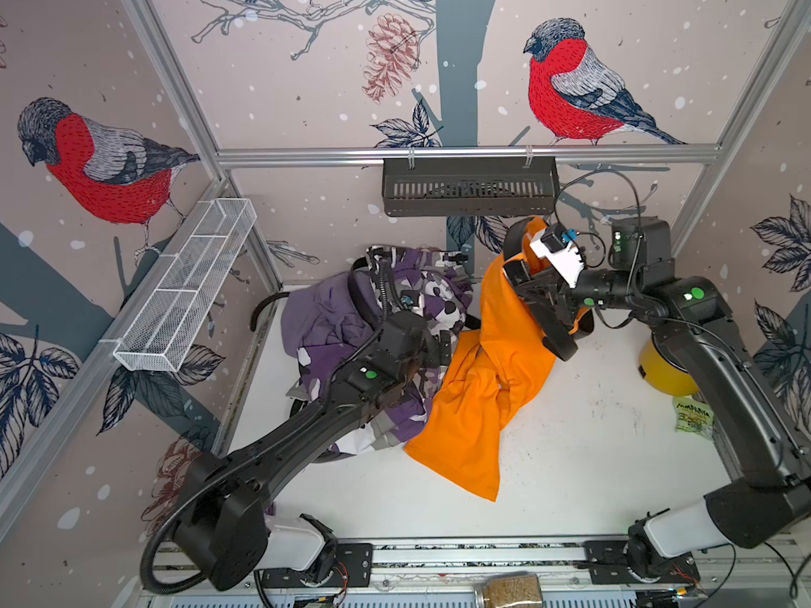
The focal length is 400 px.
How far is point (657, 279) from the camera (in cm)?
51.3
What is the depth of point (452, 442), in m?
0.894
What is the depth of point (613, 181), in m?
1.027
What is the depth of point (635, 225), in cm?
50.6
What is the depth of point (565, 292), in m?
0.576
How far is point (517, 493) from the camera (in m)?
0.837
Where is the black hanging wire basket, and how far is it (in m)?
(412, 187), 0.959 m
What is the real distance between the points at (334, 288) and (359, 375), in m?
0.528
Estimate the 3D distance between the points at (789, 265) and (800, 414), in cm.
27.9
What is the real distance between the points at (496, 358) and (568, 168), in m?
0.515
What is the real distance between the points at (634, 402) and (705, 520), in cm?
48.2
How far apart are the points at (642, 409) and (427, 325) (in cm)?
64.2
